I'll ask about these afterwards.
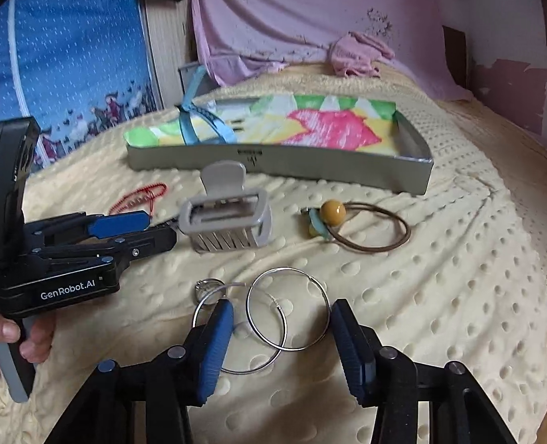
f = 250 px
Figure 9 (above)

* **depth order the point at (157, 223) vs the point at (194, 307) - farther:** The point at (157, 223)
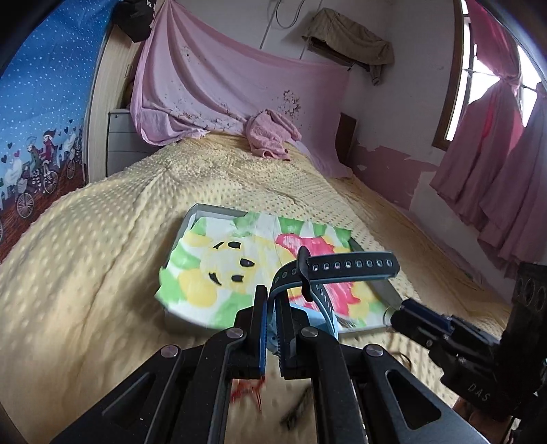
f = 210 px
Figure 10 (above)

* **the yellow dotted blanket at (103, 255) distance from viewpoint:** 20.7 cm
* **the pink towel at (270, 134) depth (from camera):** 112.7 cm
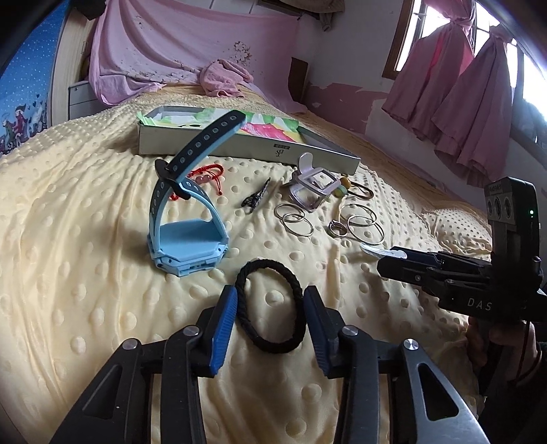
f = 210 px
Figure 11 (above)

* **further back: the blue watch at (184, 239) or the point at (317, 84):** The point at (317, 84)
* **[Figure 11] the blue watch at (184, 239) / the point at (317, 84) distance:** 199.7 cm
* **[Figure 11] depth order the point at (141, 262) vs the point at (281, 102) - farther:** The point at (281, 102)
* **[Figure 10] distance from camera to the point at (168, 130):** 101.2 cm
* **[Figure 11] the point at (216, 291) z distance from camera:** 12.2 cm
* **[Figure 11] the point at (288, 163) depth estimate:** 28.2 cm
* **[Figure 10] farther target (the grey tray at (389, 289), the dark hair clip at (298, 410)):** The grey tray
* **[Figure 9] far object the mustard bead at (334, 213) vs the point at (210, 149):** The point at (210, 149)
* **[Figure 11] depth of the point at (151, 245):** 12.1 cm
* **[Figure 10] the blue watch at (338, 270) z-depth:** 9.8 cm
